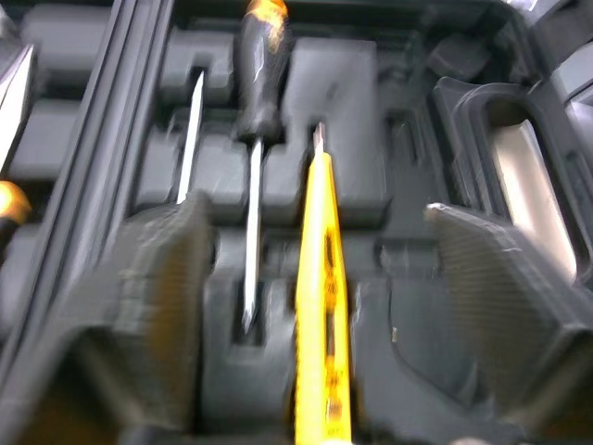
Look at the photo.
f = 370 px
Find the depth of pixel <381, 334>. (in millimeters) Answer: Estimated at 109 mm.
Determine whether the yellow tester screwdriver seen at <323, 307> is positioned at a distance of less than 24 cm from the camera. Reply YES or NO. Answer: YES
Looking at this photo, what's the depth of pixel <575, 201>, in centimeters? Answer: 14.9 cm, roughly.
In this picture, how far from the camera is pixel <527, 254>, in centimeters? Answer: Estimated at 6.7 cm.
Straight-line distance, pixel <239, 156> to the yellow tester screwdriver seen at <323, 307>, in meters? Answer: Close to 0.066 m.
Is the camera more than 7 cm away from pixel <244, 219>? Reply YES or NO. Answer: YES
